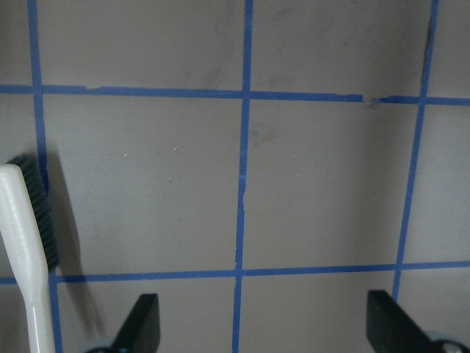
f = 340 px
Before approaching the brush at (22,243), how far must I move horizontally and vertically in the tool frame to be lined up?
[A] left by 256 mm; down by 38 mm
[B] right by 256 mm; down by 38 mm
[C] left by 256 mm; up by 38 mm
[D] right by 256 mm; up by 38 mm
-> [A]
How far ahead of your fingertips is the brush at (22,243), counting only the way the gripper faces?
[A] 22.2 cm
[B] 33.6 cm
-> [A]
